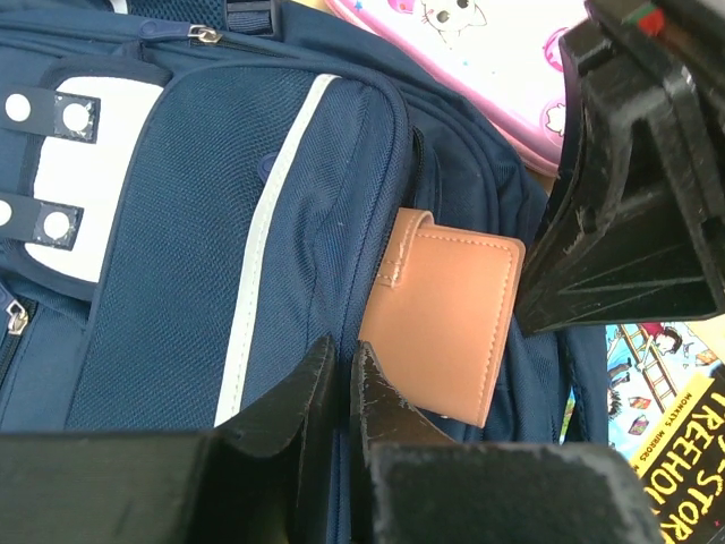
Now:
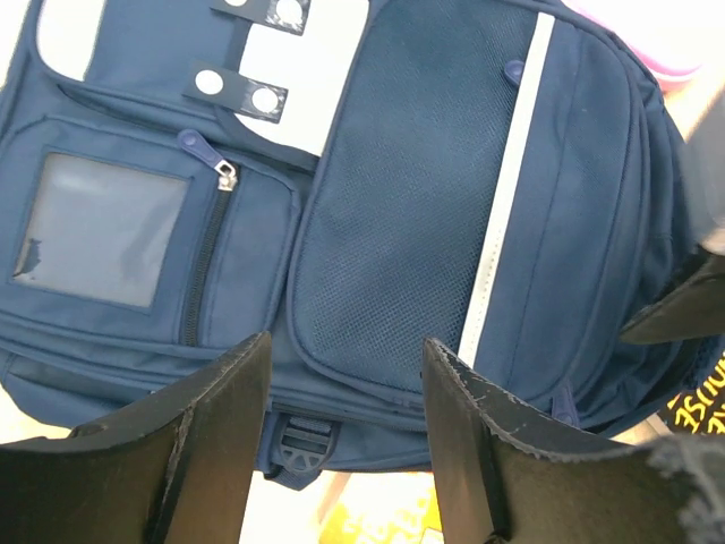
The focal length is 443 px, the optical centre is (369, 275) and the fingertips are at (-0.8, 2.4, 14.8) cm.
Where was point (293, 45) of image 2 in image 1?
[84, 156]
